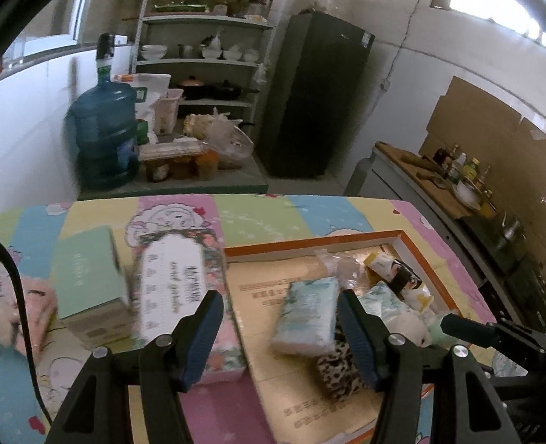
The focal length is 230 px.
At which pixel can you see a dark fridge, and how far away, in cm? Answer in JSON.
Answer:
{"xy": [315, 102], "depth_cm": 162.7}

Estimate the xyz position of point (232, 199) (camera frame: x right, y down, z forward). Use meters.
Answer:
(-0.065, -0.035, 0.363)

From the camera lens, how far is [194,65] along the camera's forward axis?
1490 mm

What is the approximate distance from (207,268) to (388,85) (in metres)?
1.98

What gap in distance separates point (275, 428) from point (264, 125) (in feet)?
6.89

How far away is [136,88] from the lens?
32.47 inches

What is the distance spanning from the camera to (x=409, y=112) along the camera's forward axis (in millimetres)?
1358

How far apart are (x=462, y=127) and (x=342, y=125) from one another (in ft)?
3.45

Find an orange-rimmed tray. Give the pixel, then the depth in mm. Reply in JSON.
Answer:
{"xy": [265, 310], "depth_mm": 230}

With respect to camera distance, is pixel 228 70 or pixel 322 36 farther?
pixel 228 70

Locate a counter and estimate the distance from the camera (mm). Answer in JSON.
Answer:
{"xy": [429, 191], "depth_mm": 795}

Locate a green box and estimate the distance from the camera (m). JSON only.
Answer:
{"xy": [88, 272], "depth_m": 0.145}

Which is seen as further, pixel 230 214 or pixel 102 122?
pixel 102 122

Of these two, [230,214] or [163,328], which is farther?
[230,214]

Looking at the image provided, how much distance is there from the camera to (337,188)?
2.10 metres

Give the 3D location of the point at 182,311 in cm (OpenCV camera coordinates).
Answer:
(-6.8, 6.5, 15.4)

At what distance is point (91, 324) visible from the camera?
0.432 feet

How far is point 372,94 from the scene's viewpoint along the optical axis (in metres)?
1.64

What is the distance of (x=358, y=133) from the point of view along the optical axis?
73.69 inches

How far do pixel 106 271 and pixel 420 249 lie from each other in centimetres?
47.4

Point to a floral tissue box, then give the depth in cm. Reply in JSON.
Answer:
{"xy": [182, 272], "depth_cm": 17.9}

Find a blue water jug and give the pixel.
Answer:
(103, 140)

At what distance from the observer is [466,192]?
797 millimetres
